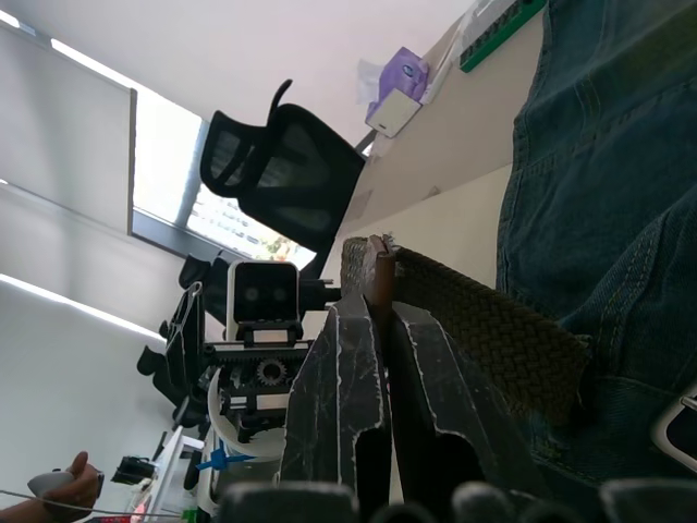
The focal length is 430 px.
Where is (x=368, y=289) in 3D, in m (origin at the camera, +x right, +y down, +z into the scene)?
(0.004, 0.006, 0.093)

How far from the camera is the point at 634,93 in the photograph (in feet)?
0.902

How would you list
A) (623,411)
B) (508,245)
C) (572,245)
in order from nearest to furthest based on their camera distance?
(623,411) < (572,245) < (508,245)

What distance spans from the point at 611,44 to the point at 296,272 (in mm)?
299

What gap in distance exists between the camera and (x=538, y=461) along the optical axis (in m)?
0.211

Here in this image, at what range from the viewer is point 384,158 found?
0.780 meters

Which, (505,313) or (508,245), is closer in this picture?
(505,313)

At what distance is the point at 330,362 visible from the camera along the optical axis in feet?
0.226

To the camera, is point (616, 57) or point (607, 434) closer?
point (607, 434)

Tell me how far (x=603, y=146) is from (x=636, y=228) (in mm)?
75

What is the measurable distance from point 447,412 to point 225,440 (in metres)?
0.197

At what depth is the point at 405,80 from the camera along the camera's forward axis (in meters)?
0.722

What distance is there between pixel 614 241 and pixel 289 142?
96.1 centimetres

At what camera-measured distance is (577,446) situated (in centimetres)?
19.7

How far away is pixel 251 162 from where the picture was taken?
120.6cm

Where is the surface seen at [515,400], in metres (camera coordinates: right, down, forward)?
(0.067, 0.056, 0.168)

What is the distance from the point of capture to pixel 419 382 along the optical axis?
6.6cm

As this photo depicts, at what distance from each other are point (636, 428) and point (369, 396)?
17.2 cm

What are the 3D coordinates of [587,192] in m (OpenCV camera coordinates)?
(0.159, -0.045, 0.279)

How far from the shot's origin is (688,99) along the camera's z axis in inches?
9.29

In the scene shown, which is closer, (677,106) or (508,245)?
(677,106)

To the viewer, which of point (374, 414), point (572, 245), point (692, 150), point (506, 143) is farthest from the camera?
point (506, 143)

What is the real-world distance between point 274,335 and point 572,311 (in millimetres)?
172
